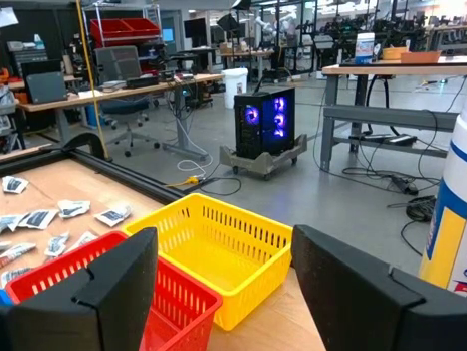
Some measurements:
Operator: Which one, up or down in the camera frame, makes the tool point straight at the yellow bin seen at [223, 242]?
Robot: Go down.
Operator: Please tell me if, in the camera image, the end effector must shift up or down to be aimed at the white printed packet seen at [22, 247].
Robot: Down.
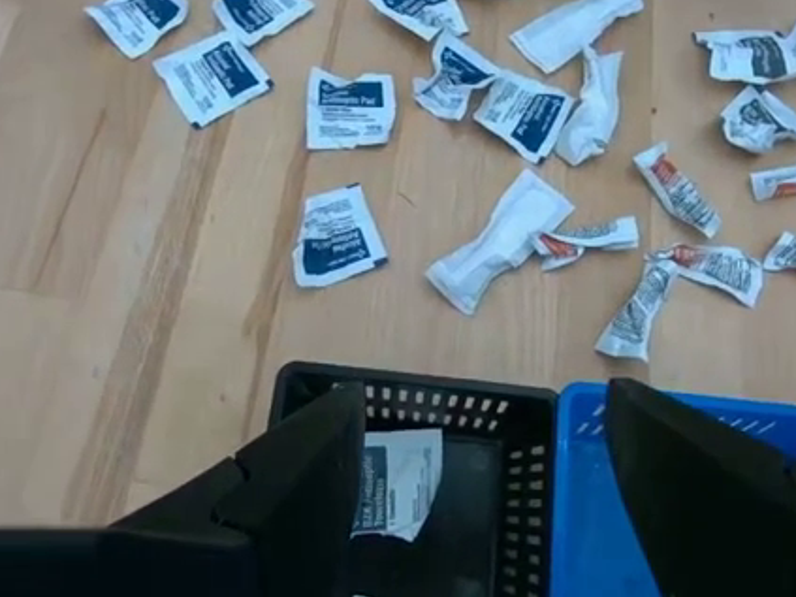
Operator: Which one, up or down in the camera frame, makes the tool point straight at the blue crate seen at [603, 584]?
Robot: Go down.
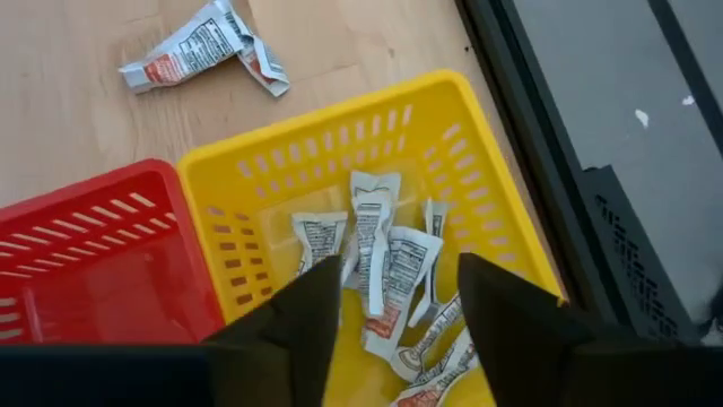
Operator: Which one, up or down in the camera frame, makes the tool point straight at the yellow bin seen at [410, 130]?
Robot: Go up.
